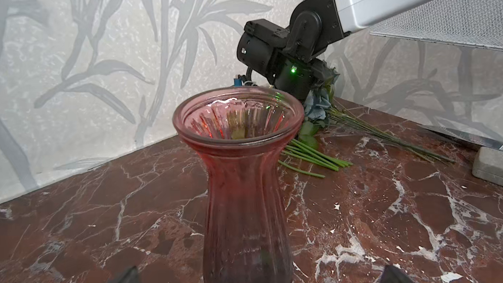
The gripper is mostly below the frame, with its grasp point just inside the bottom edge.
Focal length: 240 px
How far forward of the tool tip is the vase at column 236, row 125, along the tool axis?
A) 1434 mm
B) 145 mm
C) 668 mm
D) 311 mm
B) 145 mm
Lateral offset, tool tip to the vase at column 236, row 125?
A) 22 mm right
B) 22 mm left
B) 22 mm left
